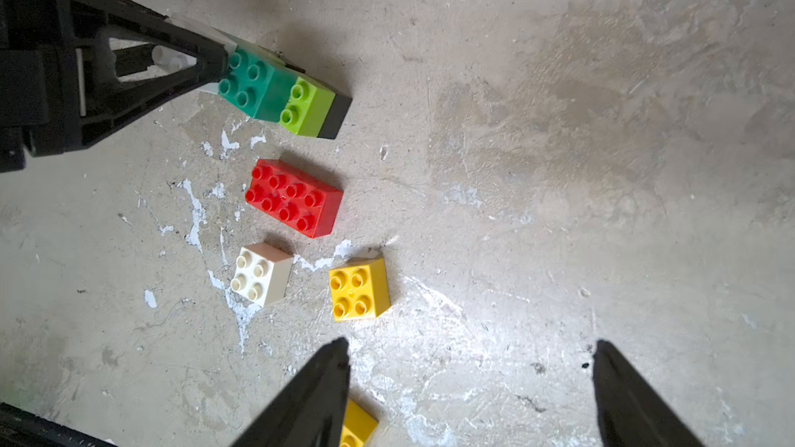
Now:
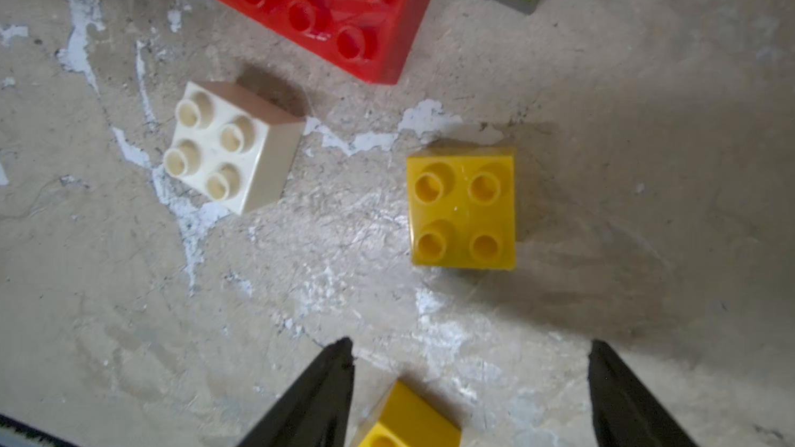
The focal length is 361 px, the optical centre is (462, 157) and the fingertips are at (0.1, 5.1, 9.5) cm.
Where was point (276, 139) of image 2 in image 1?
[277, 269]
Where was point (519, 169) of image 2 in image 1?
[386, 269]
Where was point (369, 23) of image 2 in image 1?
[311, 214]
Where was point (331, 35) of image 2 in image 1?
[296, 220]
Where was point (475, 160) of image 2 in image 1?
[353, 268]
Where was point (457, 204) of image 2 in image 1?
[348, 290]
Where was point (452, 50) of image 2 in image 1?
[353, 216]
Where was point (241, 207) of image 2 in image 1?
[263, 303]
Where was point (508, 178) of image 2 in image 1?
[367, 275]
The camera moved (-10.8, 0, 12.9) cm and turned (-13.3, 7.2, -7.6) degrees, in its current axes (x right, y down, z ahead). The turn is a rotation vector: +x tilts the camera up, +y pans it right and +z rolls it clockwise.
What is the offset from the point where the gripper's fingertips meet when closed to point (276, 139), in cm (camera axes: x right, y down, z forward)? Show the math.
Same point in image 1: (277, 269)
Lens distortion: small
Corrected for the turn = (277, 269) rotated by (13.3, -7.2, 7.6) degrees = (215, 158)
Shift in x = 215 − 276 = -61 px
Pixels from centre = 215 − 462 = -247 px
Depth = (focal length × move right − pixels from centre × move ahead) ÷ shift = (361 × (-10.8) − (-247) × 12.9) ÷ (-61) = (-3898.8 − (-3186.3)) ÷ (-61) = -712.5 ÷ (-61) = 11.7 cm
Right of the camera = (x − centre x) × depth ÷ focal length = (276 − 462) × 11.7 ÷ 361 = -6.0 cm
Down from the camera = (y − centre y) × depth ÷ focal length = (139 − 157) × 11.7 ÷ 361 = -0.6 cm
From the fingertips = (right, down, depth) − fingertips = (-6.0, -0.6, 11.7) − (0.1, 5.1, 9.5) = (-6.1, -5.7, 2.2) cm
Would closing now pinch that exact spot? no
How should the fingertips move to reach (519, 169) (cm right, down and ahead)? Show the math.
Same point in image 1: (386, 269)
Lens distortion: small
Corrected for the turn = (386, 269) rotated by (13.3, -7.2, 7.6) degrees = (332, 171)
Shift in x = 332 − 519 = -187 px
Pixels from centre = 332 − 462 = -130 px
Depth = (focal length × move right − pixels from centre × move ahead) ÷ shift = (361 × (-10.8) − (-130) × 12.9) ÷ (-187) = (-3898.8 − (-1677)) ÷ (-187) = -2221.8 ÷ (-187) = 11.9 cm
Right of the camera = (x − centre x) × depth ÷ focal length = (519 − 462) × 11.9 ÷ 361 = 1.9 cm
Down from the camera = (y − centre y) × depth ÷ focal length = (169 − 157) × 11.9 ÷ 361 = 0.4 cm
From the fingertips = (right, down, depth) − fingertips = (1.9, 0.4, 11.9) − (0.1, 5.1, 9.5) = (1.8, -4.7, 2.4) cm
Would closing now pinch that exact spot? no
